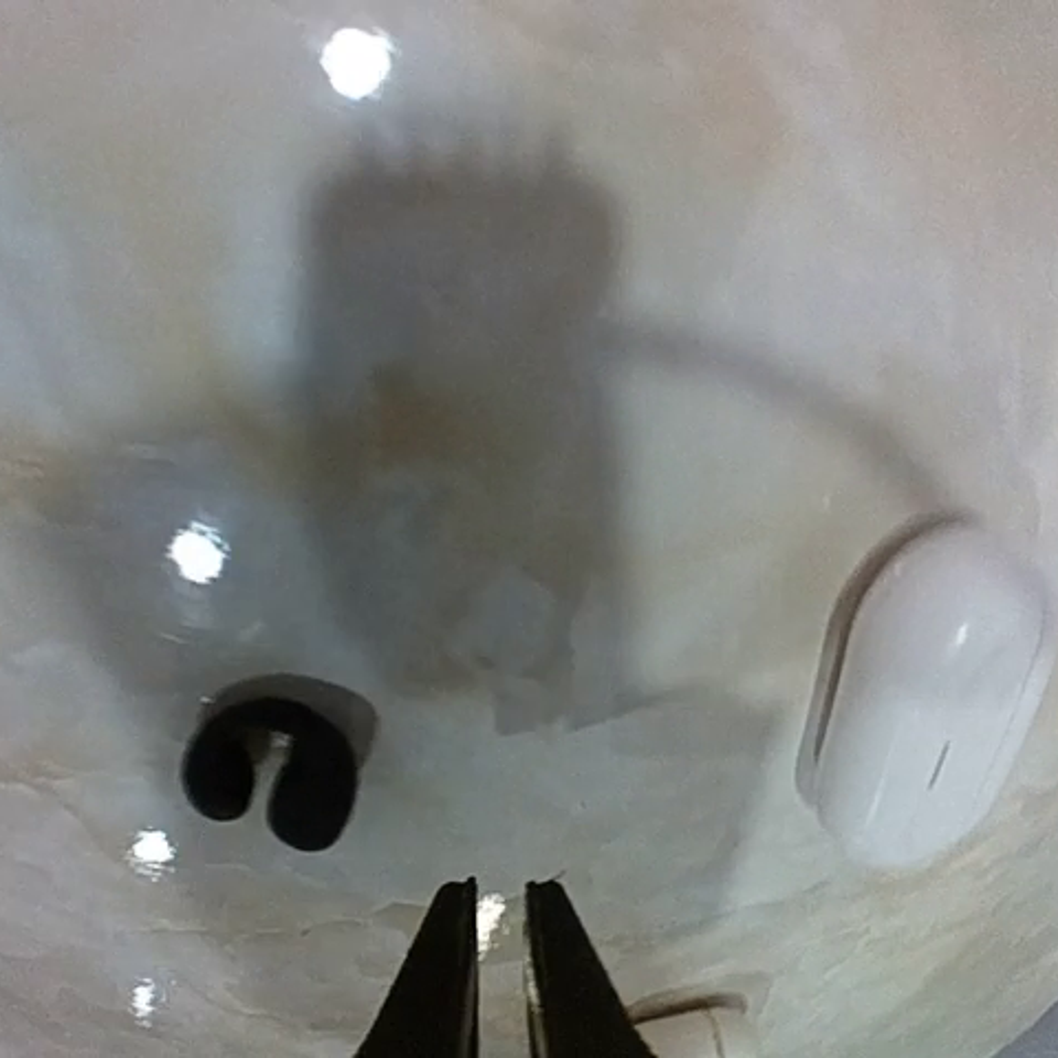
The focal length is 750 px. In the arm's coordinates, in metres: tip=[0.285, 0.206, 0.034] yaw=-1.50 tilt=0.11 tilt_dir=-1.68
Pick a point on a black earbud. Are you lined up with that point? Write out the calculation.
Black earbud: pixel (318, 783)
Spot straight below the gripper: (477, 771)
Error right in the image: about -0.024 m
Error up in the image: about 0.008 m
Image right, in the arm's axes = (cos(yaw), sin(yaw)) = (cos(-1.50), sin(-1.50)) = (0.071, -0.997)
Image up, in the arm's axes = (-sin(yaw), cos(yaw)) = (0.997, 0.071)
Move = error right * image right + error up * image up = -0.024 * (0.071, -0.997) + 0.008 * (0.997, 0.071) = (0.006, 0.024) m
Target = tip + move = (0.285, 0.206) + (0.006, 0.024) = (0.291, 0.230) m
Distance to move = sqrt(0.006^2 + 0.024^2) = 0.025 m
Lined up (within 0.02 m)? 0.025 >= 0.02, so no
